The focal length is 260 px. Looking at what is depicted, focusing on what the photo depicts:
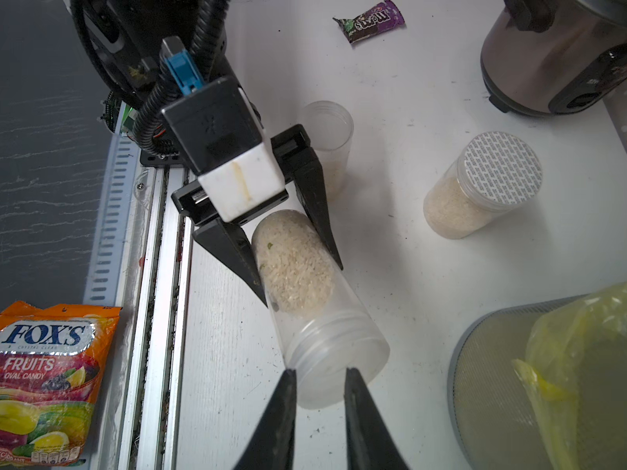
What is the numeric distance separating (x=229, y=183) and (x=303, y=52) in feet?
1.537

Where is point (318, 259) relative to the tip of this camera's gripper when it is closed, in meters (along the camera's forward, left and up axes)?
(0.076, 0.000, 0.035)

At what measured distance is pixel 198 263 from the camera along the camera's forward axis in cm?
36.9

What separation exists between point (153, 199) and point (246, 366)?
0.258 metres

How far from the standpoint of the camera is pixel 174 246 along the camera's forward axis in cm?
37.5

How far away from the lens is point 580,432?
0.496 feet

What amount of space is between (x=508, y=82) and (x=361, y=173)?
0.264 meters

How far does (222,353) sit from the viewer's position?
338 mm

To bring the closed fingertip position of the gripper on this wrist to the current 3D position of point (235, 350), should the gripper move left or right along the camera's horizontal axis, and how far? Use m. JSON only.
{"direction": "left", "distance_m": 0.101}

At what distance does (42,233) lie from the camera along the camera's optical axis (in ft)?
1.224

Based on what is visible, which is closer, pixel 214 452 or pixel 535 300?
pixel 214 452

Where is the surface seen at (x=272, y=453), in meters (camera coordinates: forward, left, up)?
(0.061, 0.009, -0.047)

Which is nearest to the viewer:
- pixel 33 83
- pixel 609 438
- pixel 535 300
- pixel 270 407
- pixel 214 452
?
pixel 270 407

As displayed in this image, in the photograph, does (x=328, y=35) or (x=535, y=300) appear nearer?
(x=535, y=300)

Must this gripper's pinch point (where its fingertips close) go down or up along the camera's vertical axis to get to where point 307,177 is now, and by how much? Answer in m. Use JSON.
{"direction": "up", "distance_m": 0.087}

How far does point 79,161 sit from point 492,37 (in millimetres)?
662

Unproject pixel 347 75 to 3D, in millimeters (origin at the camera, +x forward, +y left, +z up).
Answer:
(461, -60, 264)

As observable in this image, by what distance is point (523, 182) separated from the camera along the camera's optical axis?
27.0 centimetres

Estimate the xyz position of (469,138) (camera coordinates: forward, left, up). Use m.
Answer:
(0.429, -0.260, 0.151)

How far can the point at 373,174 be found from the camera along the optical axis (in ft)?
1.338

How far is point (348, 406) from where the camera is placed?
8.3 cm

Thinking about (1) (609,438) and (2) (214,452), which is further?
(2) (214,452)

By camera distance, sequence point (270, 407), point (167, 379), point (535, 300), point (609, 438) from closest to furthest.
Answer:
1. point (270, 407)
2. point (609, 438)
3. point (167, 379)
4. point (535, 300)

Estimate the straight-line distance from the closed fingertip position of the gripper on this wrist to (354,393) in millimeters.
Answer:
19

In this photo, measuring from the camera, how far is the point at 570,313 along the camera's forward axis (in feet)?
0.604

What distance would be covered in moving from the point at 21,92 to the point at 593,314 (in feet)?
2.473

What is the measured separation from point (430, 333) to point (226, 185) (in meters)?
0.335
